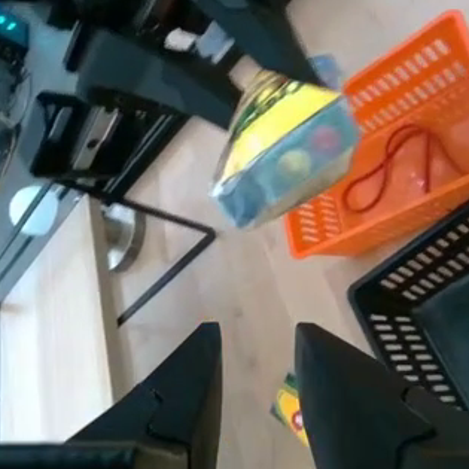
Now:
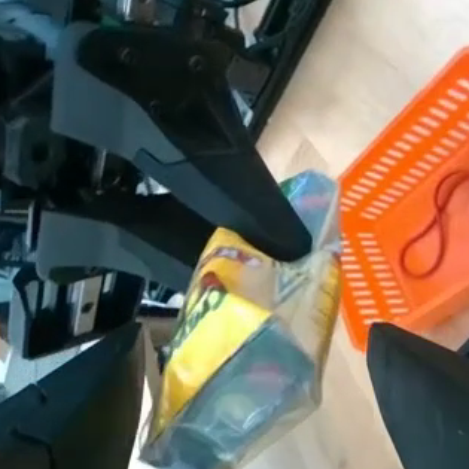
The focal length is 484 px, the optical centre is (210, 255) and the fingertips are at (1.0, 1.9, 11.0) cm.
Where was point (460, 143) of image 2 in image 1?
[420, 101]
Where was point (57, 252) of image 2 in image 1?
[100, 71]
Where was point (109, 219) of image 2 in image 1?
[155, 53]
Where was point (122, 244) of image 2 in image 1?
[163, 76]
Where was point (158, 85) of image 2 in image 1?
out of view
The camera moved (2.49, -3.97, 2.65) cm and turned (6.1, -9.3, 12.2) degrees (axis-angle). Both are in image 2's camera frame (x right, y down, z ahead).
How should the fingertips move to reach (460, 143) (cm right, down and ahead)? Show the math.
Match in image 1: (420, 101)
Lens distortion: small
Without the rotation = (420, 101) rotated by (-6.1, 9.3, -12.2) degrees = (476, 95)
Shift in y = 95 - 143 = -48 px
Pixels from centre = 95 - 255 = -160 px
Depth = (focal length · move down - pixels from centre · move ahead) / shift = (484 · (-3.97) - (-160) · 2.65) / (-48) = (-1921.48 - (-424)) / (-48) = -1497.48 / (-48) = 31.2 cm
Right of the camera ≈ 16.3 cm
Down from the camera ≈ -7.2 cm
From the fingertips = (right, down, depth) - fingertips = (16.3, -7.2, 31.2) - (1.0, 1.9, 11.0) = (15.3, -9.1, 20.2) cm
Between the fingers? no
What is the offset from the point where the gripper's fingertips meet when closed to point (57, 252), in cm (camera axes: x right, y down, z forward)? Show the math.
Match in image 1: (100, 71)
Lens distortion: small
Without the rotation = (100, 71) rotated by (-6.1, 9.3, -12.2) degrees = (153, 149)
Shift in y = 149 - 252 = -103 px
Pixels from centre = 149 - 255 = -106 px
Depth = (focal length · move down - pixels from centre · move ahead) / shift = (484 · (-3.97) - (-106) · 2.65) / (-103) = (-1921.48 - (-280.9)) / (-103) = -1640.58 / (-103) = 15.9 cm
Right of the camera = (x - centre x) · depth / focal length = (57 - 210) · 15.9 / 484 = -5.0 cm
Down from the camera = (y - centre y) · depth / focal length = (252 - 255) · 15.9 / 484 = -0.1 cm
From the fingertips = (right, down, depth) - fingertips = (-5.0, -0.1, 15.9) - (1.0, 1.9, 11.0) = (-6.0, -2.0, 4.9) cm
Between the fingers? no
